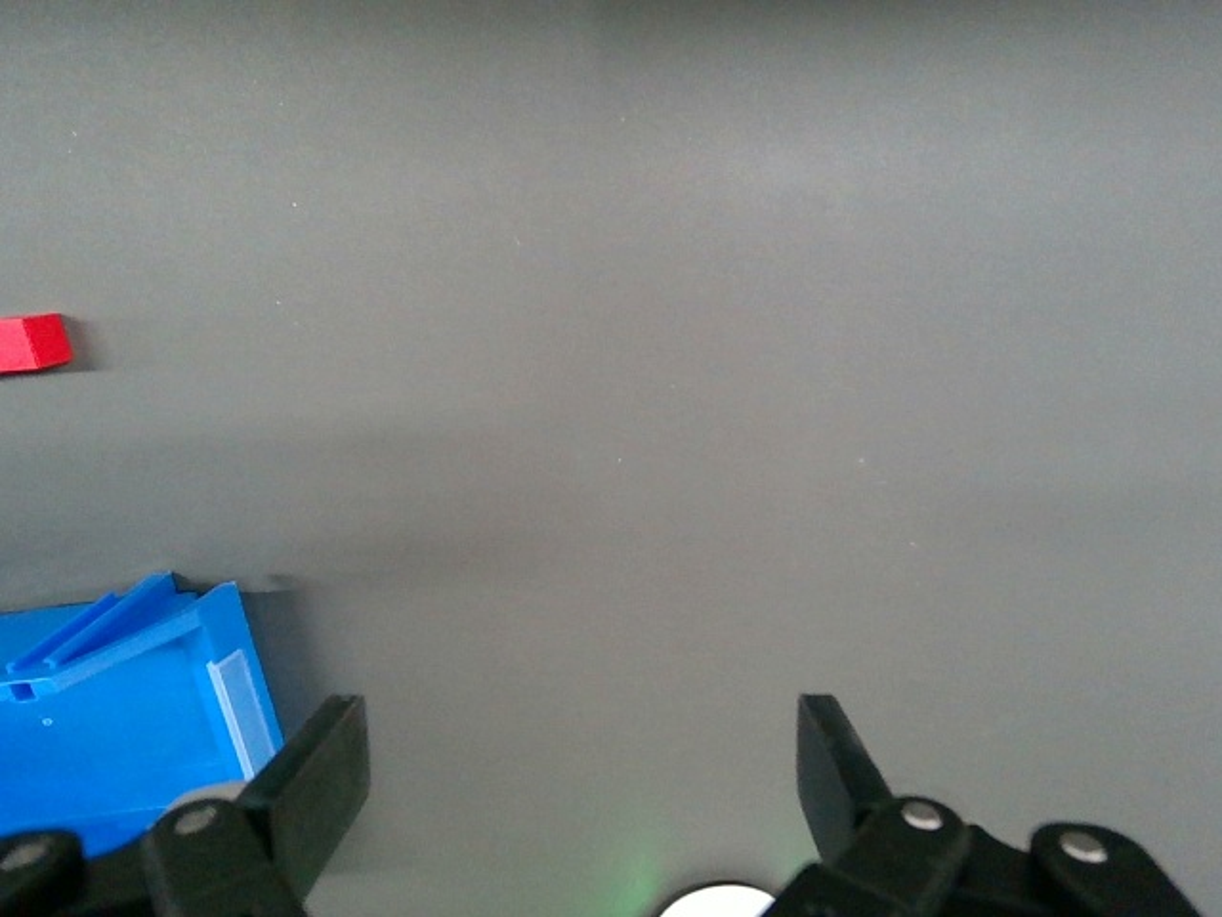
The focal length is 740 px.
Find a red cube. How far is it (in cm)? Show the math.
Pixel: (33, 342)
Opposite edges: (32, 314), (37, 371)
Apparent span = sqrt((37 - 32)^2 + (371 - 314)^2) = 57 px
Real span: about 4.0 cm
Distance = focal length * real span / apparent span = 740 * 4.0 / 57 = 51.9 cm
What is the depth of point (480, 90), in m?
0.49
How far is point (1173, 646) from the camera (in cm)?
64.2
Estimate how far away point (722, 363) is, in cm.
55.5
